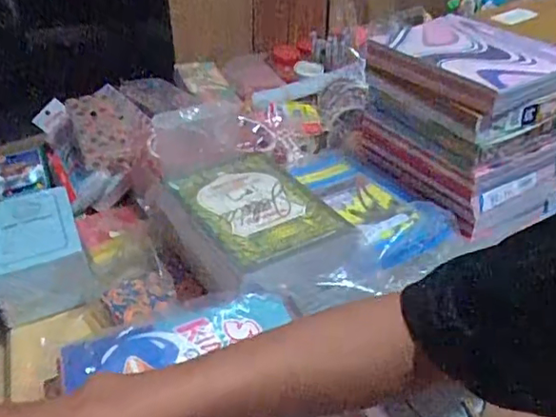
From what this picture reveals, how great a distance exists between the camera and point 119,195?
836mm

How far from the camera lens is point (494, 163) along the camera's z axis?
2.290ft

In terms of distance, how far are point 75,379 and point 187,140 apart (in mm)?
386

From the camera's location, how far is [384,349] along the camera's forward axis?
0.379m

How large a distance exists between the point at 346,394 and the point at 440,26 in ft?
1.922

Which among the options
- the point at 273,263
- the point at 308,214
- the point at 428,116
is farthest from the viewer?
the point at 428,116

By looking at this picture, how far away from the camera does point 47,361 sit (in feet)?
1.726

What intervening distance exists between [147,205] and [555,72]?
0.516 metres

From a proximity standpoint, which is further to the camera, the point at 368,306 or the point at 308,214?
the point at 308,214

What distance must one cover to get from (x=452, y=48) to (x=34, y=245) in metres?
0.573

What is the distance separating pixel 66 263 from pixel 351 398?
1.318 feet

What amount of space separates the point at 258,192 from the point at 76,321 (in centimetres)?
26.3

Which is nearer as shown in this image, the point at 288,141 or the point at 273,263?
the point at 273,263

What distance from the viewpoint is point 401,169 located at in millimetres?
784

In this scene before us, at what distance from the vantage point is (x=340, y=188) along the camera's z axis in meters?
0.793

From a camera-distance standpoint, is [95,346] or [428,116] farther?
[428,116]

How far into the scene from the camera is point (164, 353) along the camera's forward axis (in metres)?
0.510

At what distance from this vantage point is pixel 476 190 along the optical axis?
705mm

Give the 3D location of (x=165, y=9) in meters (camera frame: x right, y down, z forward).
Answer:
(-0.205, -0.361, 1.020)

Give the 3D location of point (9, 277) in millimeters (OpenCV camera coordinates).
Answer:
(-300, 77, 622)

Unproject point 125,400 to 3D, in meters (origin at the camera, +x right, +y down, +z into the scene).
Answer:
(-0.092, 0.116, 0.337)

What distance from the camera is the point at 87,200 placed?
81.8 centimetres

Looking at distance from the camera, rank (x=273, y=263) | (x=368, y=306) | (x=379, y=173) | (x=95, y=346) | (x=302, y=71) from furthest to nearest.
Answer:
(x=302, y=71) → (x=379, y=173) → (x=273, y=263) → (x=95, y=346) → (x=368, y=306)
